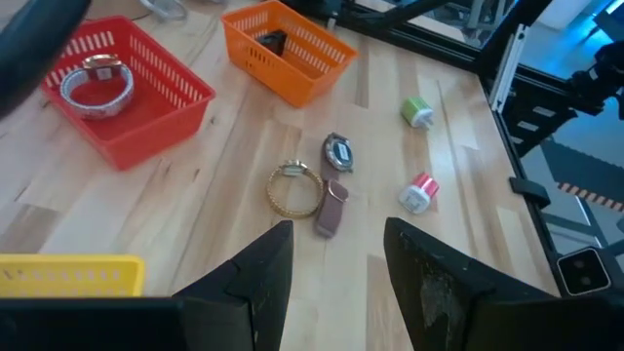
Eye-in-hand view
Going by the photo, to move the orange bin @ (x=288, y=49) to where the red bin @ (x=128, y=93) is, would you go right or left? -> left
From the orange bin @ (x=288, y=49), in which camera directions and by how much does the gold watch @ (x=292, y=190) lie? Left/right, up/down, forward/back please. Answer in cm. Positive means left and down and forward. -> -1.5, +20.4, -13.4
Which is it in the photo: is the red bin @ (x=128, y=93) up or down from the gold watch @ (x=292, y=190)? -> up
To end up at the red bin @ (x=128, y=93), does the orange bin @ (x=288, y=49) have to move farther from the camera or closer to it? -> closer
